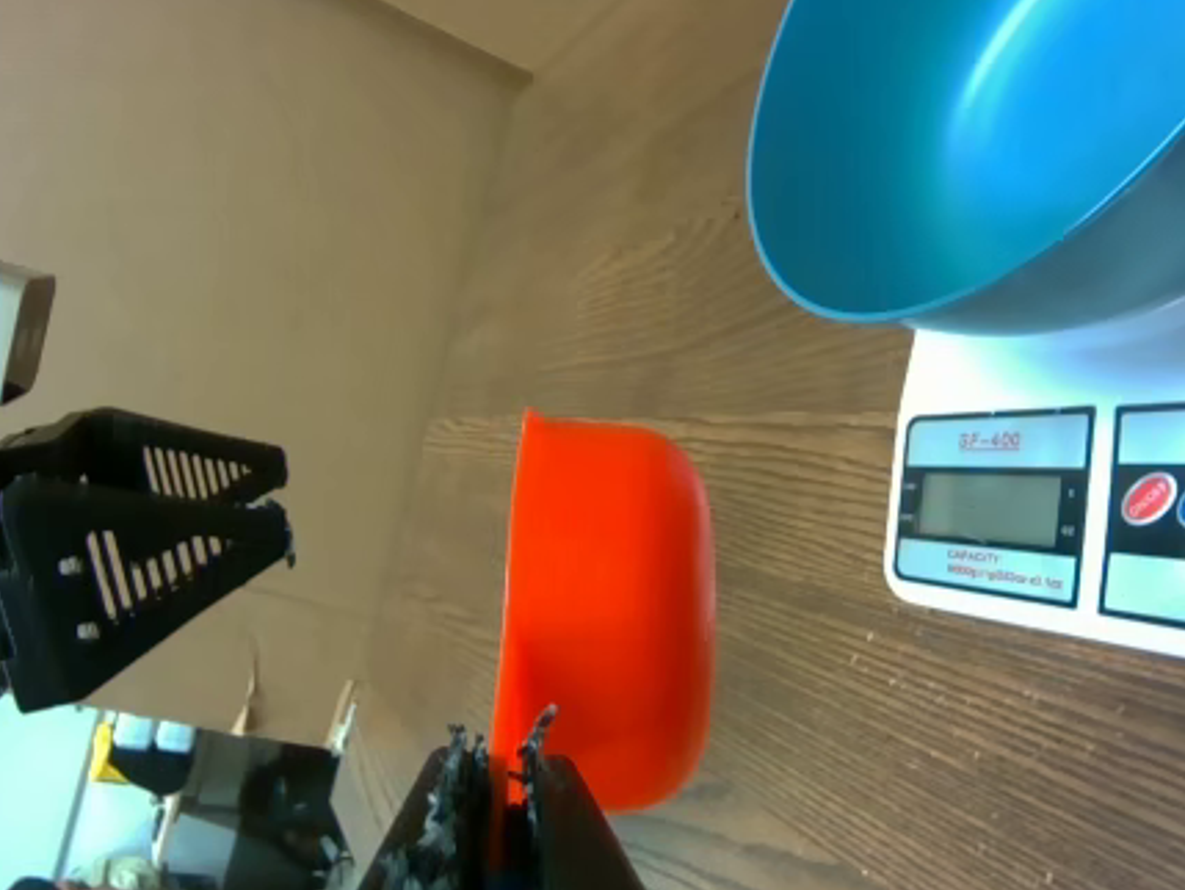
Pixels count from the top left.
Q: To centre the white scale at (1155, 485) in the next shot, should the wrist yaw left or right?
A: Right.
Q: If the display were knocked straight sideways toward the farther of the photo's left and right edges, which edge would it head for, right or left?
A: Left.
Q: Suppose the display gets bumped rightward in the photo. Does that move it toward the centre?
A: No.
